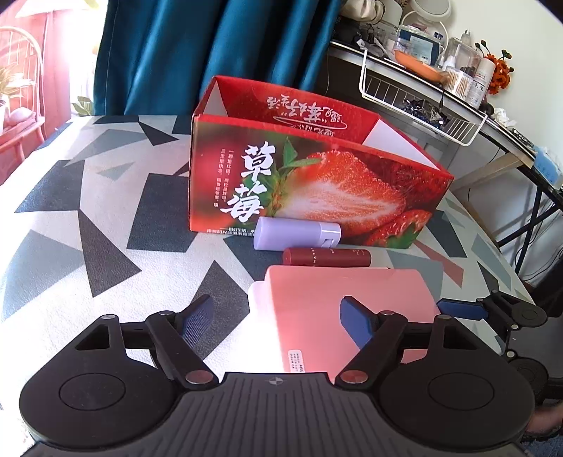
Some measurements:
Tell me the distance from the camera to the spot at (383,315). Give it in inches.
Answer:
3.8in.
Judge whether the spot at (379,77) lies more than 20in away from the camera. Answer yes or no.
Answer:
Yes.
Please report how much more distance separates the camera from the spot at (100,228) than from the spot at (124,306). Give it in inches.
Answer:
2.0in.
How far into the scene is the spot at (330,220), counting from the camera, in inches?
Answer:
11.4in.
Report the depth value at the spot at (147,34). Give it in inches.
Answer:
13.7in.
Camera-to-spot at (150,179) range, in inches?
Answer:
12.8in.
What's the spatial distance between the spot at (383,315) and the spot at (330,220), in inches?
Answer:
7.9in.
